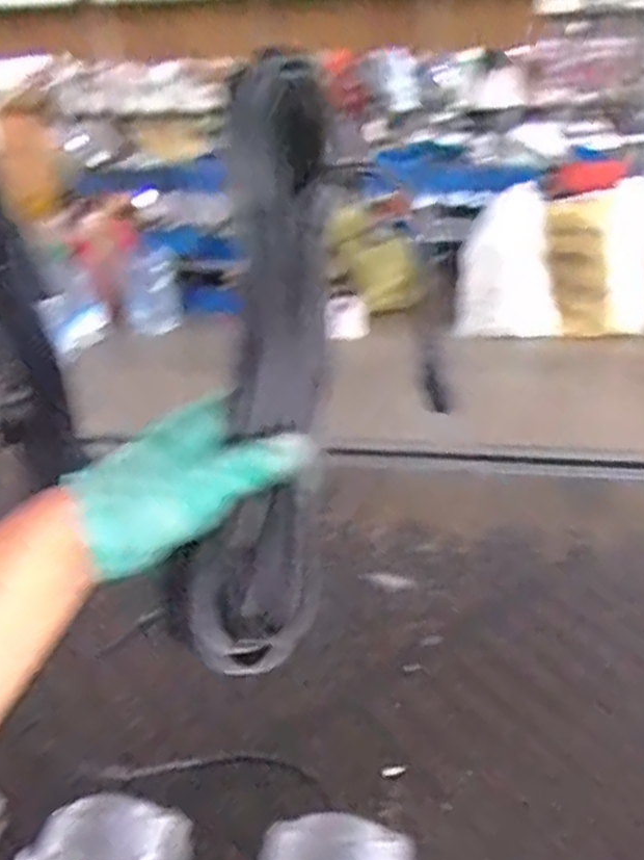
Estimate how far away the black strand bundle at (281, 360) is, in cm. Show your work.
Edge pixels: (258, 59), (238, 677)
True size ≈ 36.4 cm
Size in the image = sqrt((258 - 238)^2 + (677 - 59)^2) = 618 px
Focal length ≈ 780 px
Depth = focal length * true size / size in the image = 780 * 36.4 / 618 = 45.9 cm
